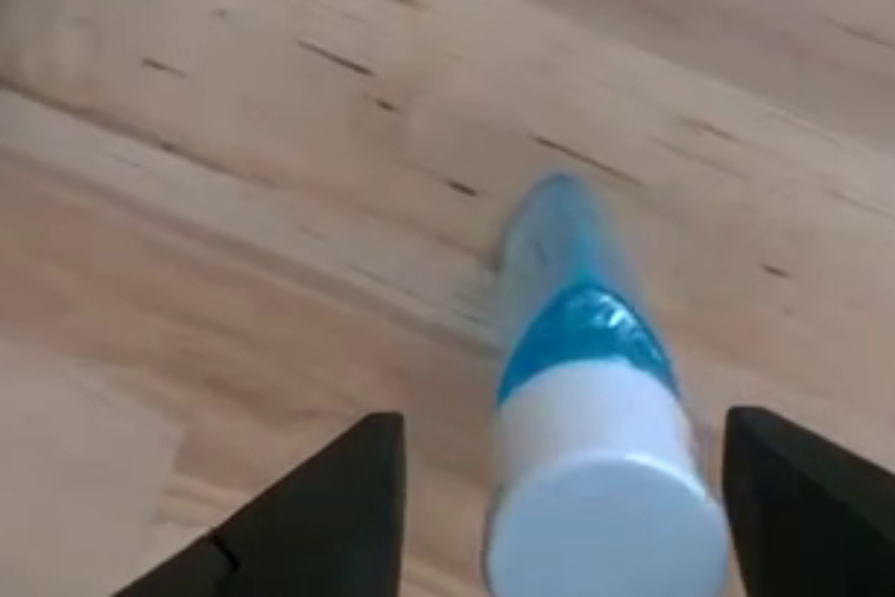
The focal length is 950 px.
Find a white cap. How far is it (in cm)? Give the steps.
Location: (603, 534)
Edge pixels: (492, 512), (720, 512)
Span in pixels = 720 - 492 = 228 px
Actual span ≈ 2.0 cm
Depth = focal length × actual span / span in pixels = 950 × 2.0 / 228 = 8.3 cm
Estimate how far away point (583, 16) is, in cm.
15.7
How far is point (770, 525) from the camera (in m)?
0.091
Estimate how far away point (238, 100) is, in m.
0.161
